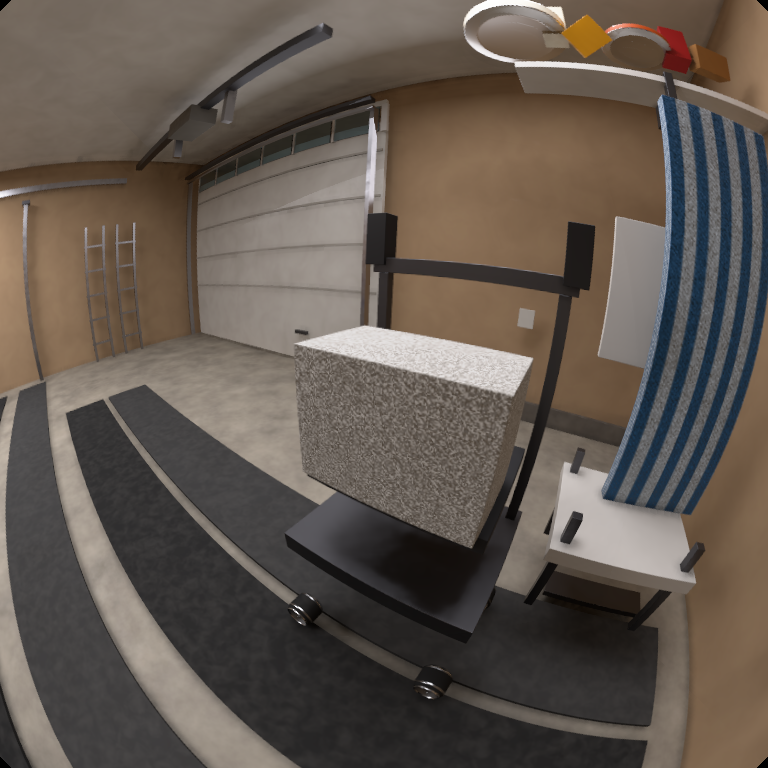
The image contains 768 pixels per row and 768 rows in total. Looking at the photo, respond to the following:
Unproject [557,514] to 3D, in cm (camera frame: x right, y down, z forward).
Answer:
(50.0, 37.6, 78.5)

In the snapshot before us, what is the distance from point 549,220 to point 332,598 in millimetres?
2684

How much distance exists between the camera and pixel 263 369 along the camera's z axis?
3.33 meters

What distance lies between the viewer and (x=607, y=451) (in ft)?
6.55

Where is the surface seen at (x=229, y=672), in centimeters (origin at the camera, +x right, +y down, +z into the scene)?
(-48.4, 90.4, 63.8)

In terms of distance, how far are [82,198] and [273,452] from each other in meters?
4.68

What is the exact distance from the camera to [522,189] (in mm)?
2029

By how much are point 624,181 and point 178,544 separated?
11.459ft

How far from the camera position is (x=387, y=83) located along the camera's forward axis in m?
2.11

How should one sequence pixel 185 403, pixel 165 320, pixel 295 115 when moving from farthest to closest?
pixel 165 320
pixel 295 115
pixel 185 403

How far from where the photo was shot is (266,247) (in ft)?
11.19

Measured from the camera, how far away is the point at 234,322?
415.3 cm

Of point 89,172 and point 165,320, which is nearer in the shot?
point 89,172

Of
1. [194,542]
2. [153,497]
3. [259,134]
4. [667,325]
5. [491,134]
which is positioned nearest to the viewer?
[667,325]

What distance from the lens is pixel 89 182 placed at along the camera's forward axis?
248.7 cm

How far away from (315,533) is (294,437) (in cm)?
140.1

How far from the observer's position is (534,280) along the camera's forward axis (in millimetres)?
619

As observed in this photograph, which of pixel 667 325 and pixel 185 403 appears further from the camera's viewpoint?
pixel 185 403

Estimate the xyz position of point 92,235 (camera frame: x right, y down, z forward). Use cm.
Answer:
(-414.3, -211.0, 289.4)

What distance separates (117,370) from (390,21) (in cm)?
454.6

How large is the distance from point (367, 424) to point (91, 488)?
6.231 ft

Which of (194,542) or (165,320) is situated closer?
(194,542)

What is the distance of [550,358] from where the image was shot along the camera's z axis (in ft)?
2.14
